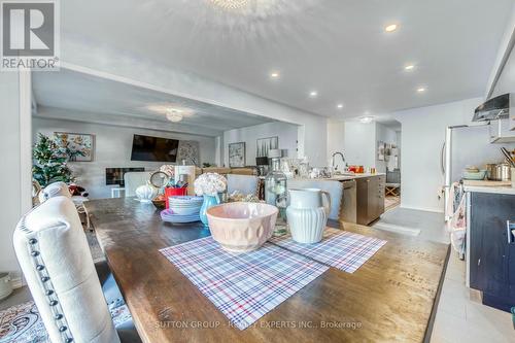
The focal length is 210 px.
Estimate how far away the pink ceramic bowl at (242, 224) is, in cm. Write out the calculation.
Opposite edges: (206, 215), (277, 215)
True size ≈ 24.3 cm
Apparent size = 277 - 206 = 71 px
Depth = focal length · true size / apparent size = 210 · 24.3 / 71 = 71.9 cm
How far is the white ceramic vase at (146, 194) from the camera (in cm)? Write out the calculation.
Opposite edges: (135, 192), (157, 192)
True size ≈ 19.4 cm
Apparent size = 157 - 135 = 22 px
Depth = focal length · true size / apparent size = 210 · 19.4 / 22 = 185.2 cm
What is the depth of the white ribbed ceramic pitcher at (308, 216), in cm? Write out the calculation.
Opposite edges: (308, 188), (308, 244)
True size ≈ 21.6 cm
Apparent size = 244 - 188 = 56 px
Depth = focal length · true size / apparent size = 210 · 21.6 / 56 = 81.0 cm
